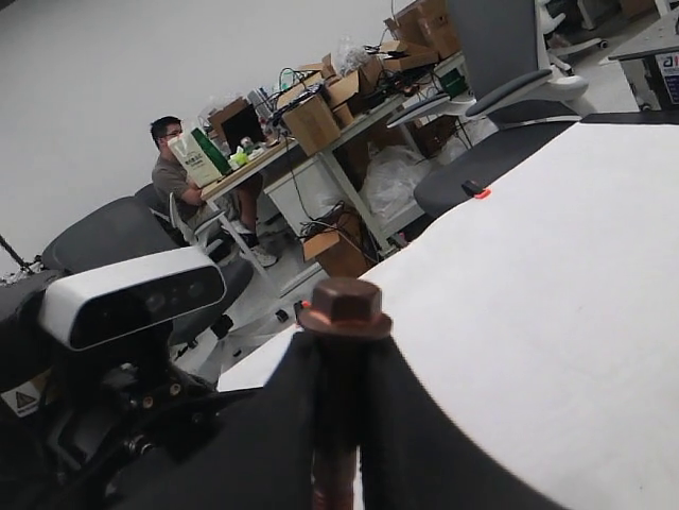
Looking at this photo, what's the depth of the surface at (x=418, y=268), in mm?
603 millimeters

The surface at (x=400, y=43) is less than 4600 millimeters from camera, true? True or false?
true

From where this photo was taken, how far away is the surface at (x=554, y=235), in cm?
50.6 centimeters

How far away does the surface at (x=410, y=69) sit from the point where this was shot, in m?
2.111 meters

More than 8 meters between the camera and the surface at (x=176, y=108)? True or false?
false

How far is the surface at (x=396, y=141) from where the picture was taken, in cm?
256.3 centimeters

